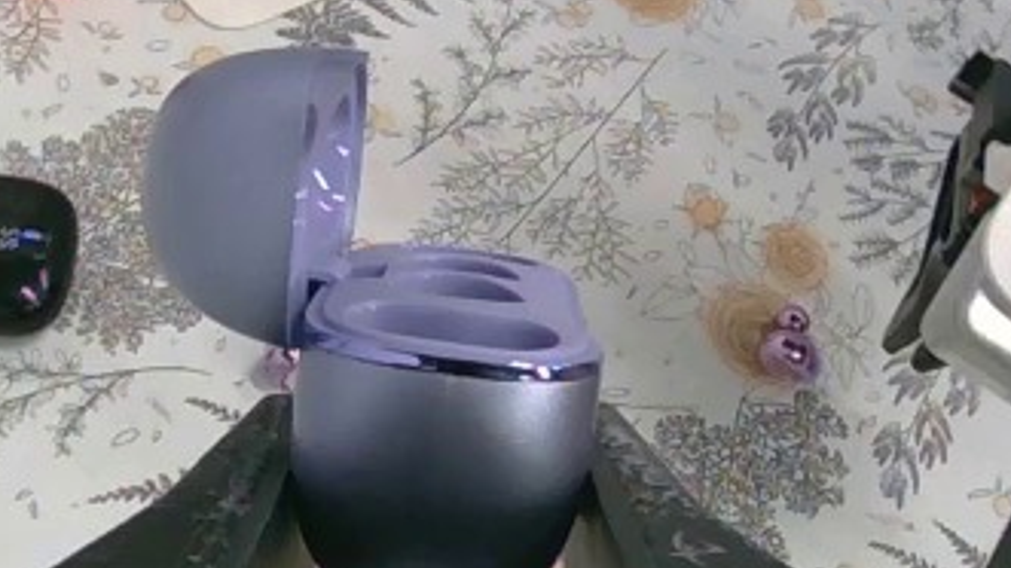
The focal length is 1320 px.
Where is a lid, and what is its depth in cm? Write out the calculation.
Position in the image: (264, 114)
Endpoints: (241, 330), (260, 53)
Apparent size = sqrt((260 - 241)^2 + (330 - 53)^2) = 278 px
True size: about 2.4 cm
Distance = focal length * true size / apparent size = 1320 * 2.4 / 278 = 11.4 cm
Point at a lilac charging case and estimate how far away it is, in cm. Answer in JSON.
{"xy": [444, 343], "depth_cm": 11.0}
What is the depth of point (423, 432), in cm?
10.8
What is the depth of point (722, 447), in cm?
44.6
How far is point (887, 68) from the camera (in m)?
0.571
